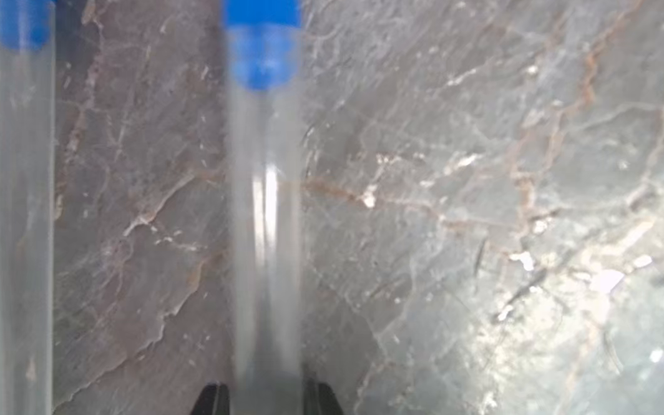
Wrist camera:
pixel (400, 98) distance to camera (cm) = 9.0
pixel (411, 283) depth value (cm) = 9.5
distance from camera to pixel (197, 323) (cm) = 9.9
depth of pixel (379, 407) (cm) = 9.9
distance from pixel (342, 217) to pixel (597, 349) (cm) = 5.5
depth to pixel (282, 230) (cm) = 9.3
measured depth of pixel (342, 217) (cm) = 9.4
